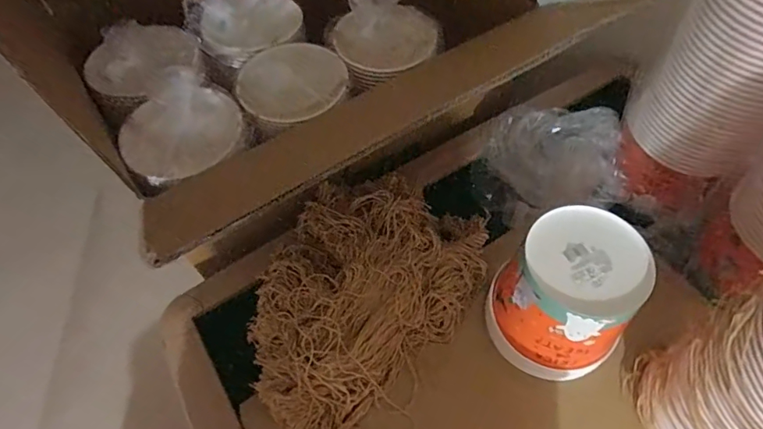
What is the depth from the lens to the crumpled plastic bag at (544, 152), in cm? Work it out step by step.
Edges: (482, 156), (616, 156)
Actual size across the view: about 19.9 cm
Size in the image = 616 - 482 = 134 px
Focal length: about 480 px
Distance from the camera = focal length * actual size / size in the image = 480 * 19.9 / 134 = 71.3 cm
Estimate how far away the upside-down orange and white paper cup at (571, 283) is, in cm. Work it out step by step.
Edges: (617, 215), (516, 367)
Actual size across the view: about 21.3 cm
Size in the image = sqrt((617 - 516)^2 + (367 - 215)^2) = 182 px
Distance from the camera = focal length * actual size / size in the image = 480 * 21.3 / 182 = 56.2 cm
